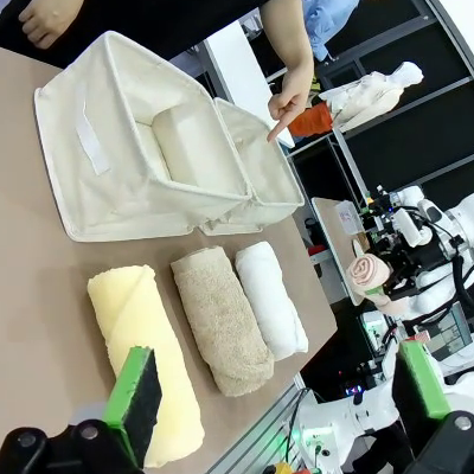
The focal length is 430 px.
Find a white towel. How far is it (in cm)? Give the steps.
Position in the image: (257, 267)
Edges: (249, 246), (291, 355)
Apparent span = √((291 - 249)² + (355 - 246)²) = 117 px
Physical span ≈ 21.1 cm
Depth = focal length · physical span / apparent span = 430 · 21.1 / 117 = 77.5 cm
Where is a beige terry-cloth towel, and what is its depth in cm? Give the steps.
Position in the image: (234, 350)
Edges: (191, 254), (252, 390)
Apparent span = √((252 - 191)² + (390 - 254)²) = 149 px
Physical span ≈ 20.4 cm
Depth = focal length · physical span / apparent span = 430 · 20.4 / 149 = 58.9 cm
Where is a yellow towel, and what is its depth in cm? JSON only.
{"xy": [132, 316], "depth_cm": 41.7}
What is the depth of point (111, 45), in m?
0.466
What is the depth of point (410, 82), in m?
3.150
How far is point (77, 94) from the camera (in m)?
0.456
